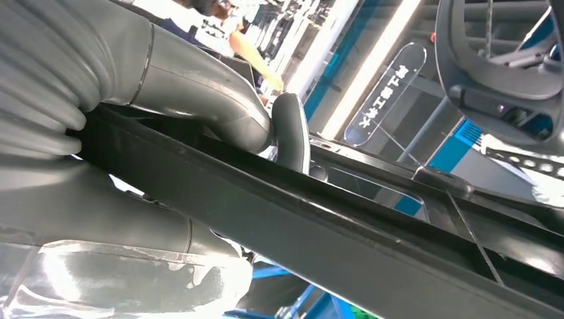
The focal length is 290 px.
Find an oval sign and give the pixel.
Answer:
[389,90]

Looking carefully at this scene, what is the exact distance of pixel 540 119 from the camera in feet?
0.79

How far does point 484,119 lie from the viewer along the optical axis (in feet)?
0.95

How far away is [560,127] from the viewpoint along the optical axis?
223 millimetres

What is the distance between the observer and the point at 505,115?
26.9 cm

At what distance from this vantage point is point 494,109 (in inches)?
11.01
